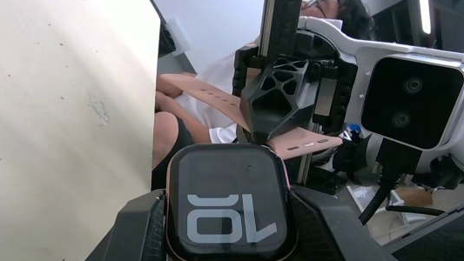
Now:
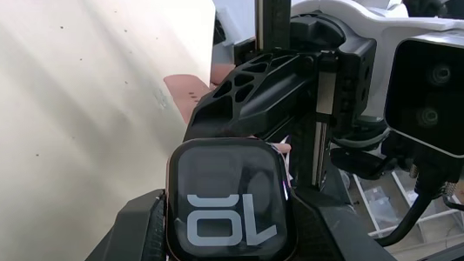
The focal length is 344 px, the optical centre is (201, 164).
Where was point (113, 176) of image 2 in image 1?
[49, 196]
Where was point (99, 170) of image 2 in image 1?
[33, 191]
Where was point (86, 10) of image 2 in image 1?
[16, 23]
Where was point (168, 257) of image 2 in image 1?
on the gripper
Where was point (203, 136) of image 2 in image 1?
moved
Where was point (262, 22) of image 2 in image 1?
moved
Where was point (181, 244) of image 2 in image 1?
on the gripper
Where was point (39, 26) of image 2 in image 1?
out of view
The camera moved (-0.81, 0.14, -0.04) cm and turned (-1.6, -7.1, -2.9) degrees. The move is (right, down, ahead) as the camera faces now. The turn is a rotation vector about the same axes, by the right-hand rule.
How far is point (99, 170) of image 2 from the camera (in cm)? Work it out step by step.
Same point in image 1: (33, 191)
Lens distortion: small
With the camera's turn undone = (33, 191) rotated by (1.6, 7.1, 2.9) degrees = (82, 173)
Disparity in x = 82 − 99 = -17 px
Pixels from centre = 82 − 201 = -119 px
Depth = (focal length × move right − pixels from centre × move ahead) / disparity = (344 × (-0.81) − (-119) × (-0.04)) / (-17) = (-278.64 − 4.76) / (-17) = -283.4 / (-17) = 16.7 cm
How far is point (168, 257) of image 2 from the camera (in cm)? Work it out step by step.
Same point in image 1: it moves with the camera, so can't triangulate
Depth ≈ 8.8 cm
